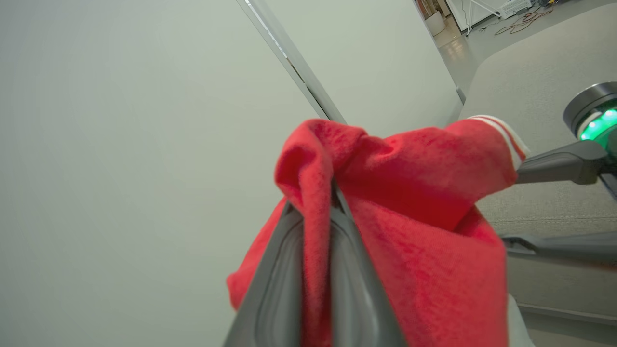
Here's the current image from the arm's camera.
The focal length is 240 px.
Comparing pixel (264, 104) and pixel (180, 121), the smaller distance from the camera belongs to pixel (180, 121).
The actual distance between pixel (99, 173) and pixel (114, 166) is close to 26 mm.
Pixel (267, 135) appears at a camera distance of 615 mm.
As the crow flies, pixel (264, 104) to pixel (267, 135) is 87 mm.
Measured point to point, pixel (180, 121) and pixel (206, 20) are 268 mm apart.
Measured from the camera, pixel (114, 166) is 406 mm away.
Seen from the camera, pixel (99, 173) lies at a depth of 391 mm.
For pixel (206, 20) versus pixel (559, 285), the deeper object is pixel (206, 20).
